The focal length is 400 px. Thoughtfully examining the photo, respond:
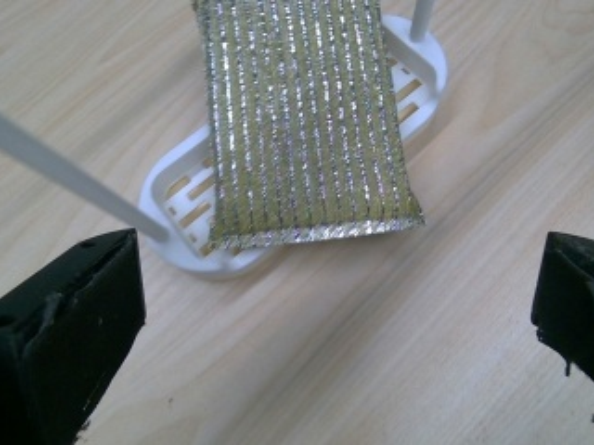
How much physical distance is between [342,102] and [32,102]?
18.8cm

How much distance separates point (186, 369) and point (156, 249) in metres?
0.059

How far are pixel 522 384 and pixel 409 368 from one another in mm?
49

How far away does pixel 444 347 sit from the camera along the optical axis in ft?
0.597

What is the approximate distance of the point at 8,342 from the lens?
0.054 meters

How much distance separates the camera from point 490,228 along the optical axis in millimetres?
196

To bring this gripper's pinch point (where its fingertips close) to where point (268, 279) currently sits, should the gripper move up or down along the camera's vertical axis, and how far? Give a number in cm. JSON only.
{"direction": "down", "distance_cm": 2.1}

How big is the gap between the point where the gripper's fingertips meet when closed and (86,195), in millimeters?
76

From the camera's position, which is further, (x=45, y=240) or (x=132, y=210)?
(x=45, y=240)

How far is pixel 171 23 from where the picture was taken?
0.249 metres

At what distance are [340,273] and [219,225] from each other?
0.063 meters

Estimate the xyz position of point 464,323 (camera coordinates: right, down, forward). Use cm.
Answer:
(7.7, 4.7, 18.4)

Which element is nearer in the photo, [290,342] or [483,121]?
[290,342]

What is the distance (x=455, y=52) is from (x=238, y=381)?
0.688 ft

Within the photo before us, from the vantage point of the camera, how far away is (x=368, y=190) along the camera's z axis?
0.586 ft

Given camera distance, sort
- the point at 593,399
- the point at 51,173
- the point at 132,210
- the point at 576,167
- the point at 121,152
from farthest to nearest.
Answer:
1. the point at 121,152
2. the point at 576,167
3. the point at 593,399
4. the point at 132,210
5. the point at 51,173

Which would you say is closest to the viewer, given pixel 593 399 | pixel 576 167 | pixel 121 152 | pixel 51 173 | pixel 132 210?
pixel 51 173

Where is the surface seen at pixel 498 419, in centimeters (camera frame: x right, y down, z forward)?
(8.7, 8.5, 17.2)

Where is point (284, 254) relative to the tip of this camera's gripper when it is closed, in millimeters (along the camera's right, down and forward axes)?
(-17, 10, 88)

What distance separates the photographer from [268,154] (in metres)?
0.183

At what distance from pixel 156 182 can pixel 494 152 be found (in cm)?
17.2

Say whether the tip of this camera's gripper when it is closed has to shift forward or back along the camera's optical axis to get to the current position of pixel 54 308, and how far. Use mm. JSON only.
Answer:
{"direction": "back", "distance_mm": 52}

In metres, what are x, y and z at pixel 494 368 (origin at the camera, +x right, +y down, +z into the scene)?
(0.088, 0.065, 0.178)

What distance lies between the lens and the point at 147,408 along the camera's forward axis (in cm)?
18.5

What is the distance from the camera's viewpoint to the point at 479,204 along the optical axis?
0.200 metres

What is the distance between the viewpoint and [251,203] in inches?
7.00

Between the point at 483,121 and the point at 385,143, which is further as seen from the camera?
the point at 483,121
